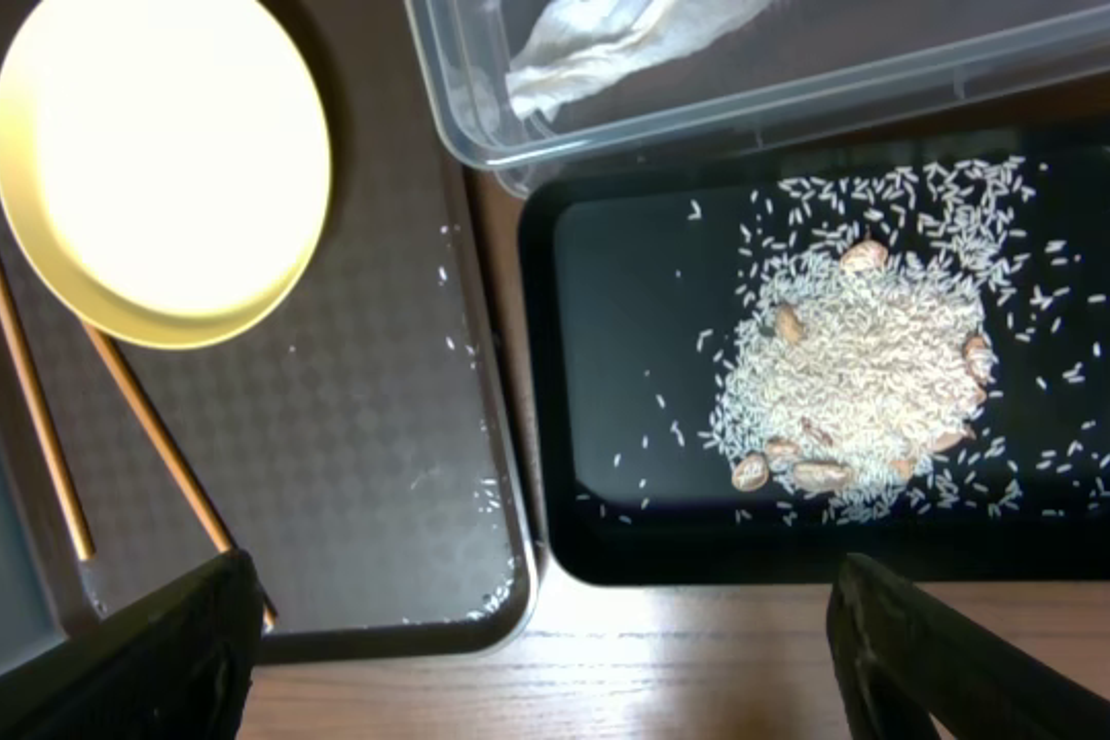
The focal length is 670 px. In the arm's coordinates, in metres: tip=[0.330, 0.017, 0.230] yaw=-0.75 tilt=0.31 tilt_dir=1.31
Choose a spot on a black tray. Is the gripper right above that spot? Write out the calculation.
Black tray: pixel (613, 321)
Going straight down, the gripper lands at: (612, 365)
Offset right in the image ≈ 0.000 m
Offset up in the image ≈ 0.022 m
Image right, in the arm's axes = (cos(yaw), sin(yaw)) = (cos(-0.75), sin(-0.75)) = (0.732, -0.682)
Image up, in the arm's axes = (-sin(yaw), cos(yaw)) = (0.682, 0.732)
Move = offset right × image right + offset up × image up = 0.000 × (0.732, -0.682) + 0.022 × (0.682, 0.732) = (0.015, 0.016) m
Target = tip + move = (0.330, 0.017) + (0.015, 0.016) = (0.345, 0.033) m
Length of the move = √(0.015² + 0.016²) = 0.022 m
Lined up (within 0.02 m)? 0.022 ≥ 0.02, so no
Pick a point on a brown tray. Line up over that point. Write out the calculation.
Brown tray: pixel (334, 414)
Going straight down, the gripper lands at: (612, 365)
Offset right in the image ≈ -0.148 m
Offset up in the image ≈ -0.031 m
Image right, in the arm's axes = (cos(yaw), sin(yaw)) = (cos(-0.75), sin(-0.75)) = (0.732, -0.682)
Image up, in the arm's axes = (-sin(yaw), cos(yaw)) = (0.682, 0.732)
Move = offset right × image right + offset up × image up = -0.148 × (0.732, -0.682) + (-0.031) × (0.682, 0.732) = (-0.129, 0.078) m
Target = tip + move = (0.330, 0.017) + (-0.129, 0.078) = (0.201, 0.095) m
Length of the move = √((-0.129)² + 0.078²) = 0.151 m
Lined up to begin with (within 0.02 m)? 0.151 ≥ 0.02, so no
